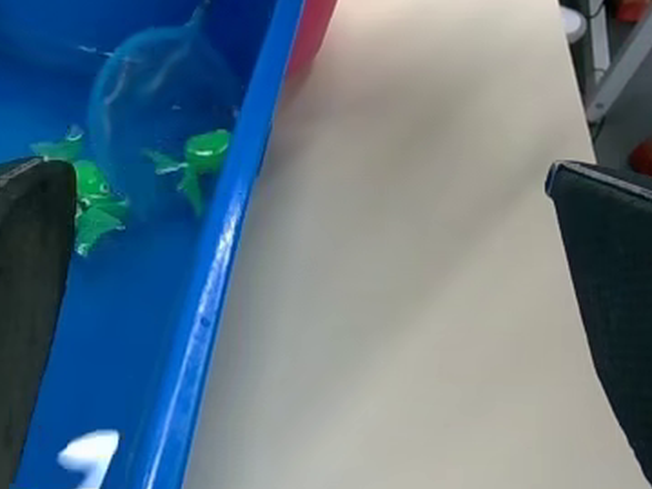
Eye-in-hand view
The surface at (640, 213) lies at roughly 8 centimeters from the camera.
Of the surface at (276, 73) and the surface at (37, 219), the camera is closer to the surface at (37, 219).
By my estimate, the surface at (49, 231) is 8 centimeters from the camera.
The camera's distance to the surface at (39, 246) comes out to 8 centimeters.
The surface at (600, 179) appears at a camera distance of 9 centimeters.
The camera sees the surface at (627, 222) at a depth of 8 centimeters.
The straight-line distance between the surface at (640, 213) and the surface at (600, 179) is 1 centimeter.
